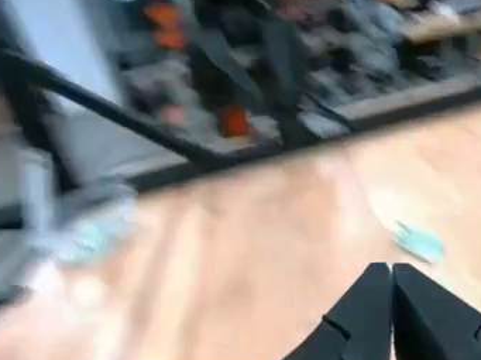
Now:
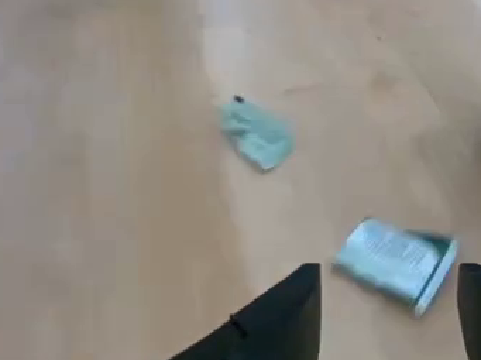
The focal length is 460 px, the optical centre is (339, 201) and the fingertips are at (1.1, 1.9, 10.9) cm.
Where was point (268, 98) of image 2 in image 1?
[421, 224]
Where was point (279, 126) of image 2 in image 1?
[433, 237]
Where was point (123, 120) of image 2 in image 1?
[332, 247]
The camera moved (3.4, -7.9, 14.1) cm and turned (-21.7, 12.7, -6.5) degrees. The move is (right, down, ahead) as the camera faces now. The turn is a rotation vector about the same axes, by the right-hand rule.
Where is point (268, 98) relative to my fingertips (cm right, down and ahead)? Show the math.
Same point in image 1: (421, 224)
Lens distortion: small
Without the rotation = (421, 224) rotated by (21.7, -12.7, 6.5) degrees = (326, 48)
Disparity in x = 326 - 268 = 58 px
Pixels from centre = 326 - 339 = -13 px
Depth = (focal length · move right - pixels from centre · move ahead) / disparity = (460 · 3.4 - (-13) · 14.1) / 58 = (1564 - (-183.3)) / 58 = 1747.3 / 58 = 30.1 cm
Right of the camera = (x - centre x) · depth / focal length = (268 - 339) · 30.1 / 460 = -4.6 cm
Down from the camera = (y - centre y) · depth / focal length = (98 - 201) · 30.1 / 460 = -6.7 cm
Offset = (right, down, depth) - fingertips = (-4.6, -6.7, 30.1) - (1.1, 1.9, 10.9) = (-5.7, -8.6, 19.2) cm
If I closed now, would that point be between the fingertips? no
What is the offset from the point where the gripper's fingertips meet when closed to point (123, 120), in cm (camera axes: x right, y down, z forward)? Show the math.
Same point in image 1: (332, 247)
Lens distortion: small
Without the rotation = (332, 247) rotated by (21.7, -12.7, 6.5) degrees = (230, 60)
Disparity in x = 230 - 123 = 107 px
Pixels from centre = 230 - 339 = -109 px
Depth = (focal length · move right - pixels from centre · move ahead) / disparity = (460 · 3.4 - (-109) · 14.1) / 107 = (1564 - (-1536.9)) / 107 = 3100.9 / 107 = 29.0 cm
Right of the camera = (x - centre x) · depth / focal length = (123 - 339) · 29.0 / 460 = -13.6 cm
Down from the camera = (y - centre y) · depth / focal length = (120 - 201) · 29.0 / 460 = -5.1 cm
Offset = (right, down, depth) - fingertips = (-13.6, -5.1, 29.0) - (1.1, 1.9, 10.9) = (-14.7, -7.0, 18.1) cm
If I closed now, would that point be between the fingertips? no
